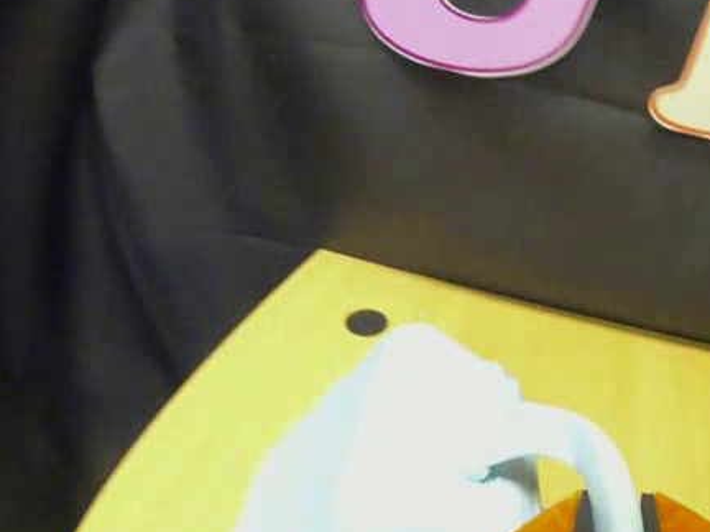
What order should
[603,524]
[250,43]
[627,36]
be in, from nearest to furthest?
1. [603,524]
2. [627,36]
3. [250,43]

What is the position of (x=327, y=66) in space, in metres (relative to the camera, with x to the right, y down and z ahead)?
(-0.058, -0.275, 0.632)

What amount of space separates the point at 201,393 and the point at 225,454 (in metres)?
0.093

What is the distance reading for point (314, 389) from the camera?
548 mm

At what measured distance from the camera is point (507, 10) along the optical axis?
1.615ft

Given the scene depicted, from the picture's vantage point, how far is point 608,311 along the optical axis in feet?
2.082

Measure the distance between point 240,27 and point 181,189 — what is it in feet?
0.925

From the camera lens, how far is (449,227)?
0.673 meters

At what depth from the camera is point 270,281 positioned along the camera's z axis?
2.744 ft

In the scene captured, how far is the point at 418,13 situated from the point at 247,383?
0.482 m

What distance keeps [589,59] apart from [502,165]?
0.172 meters

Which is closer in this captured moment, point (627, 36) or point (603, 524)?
point (603, 524)

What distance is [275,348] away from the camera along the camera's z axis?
60.6 centimetres

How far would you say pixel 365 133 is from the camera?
65.5 cm

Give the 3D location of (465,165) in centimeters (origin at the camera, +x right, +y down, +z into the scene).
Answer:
(12.8, -13.7, 61.5)

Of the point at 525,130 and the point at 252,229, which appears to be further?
the point at 252,229

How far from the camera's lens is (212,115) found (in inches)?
29.22

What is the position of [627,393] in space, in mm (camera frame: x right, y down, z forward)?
(296, 167, 516)

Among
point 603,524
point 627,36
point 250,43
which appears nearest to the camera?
point 603,524

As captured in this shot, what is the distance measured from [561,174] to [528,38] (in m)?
0.186

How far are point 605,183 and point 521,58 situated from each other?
19.3 centimetres

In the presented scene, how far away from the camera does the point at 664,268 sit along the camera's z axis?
0.568 m

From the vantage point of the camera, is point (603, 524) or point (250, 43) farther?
point (250, 43)
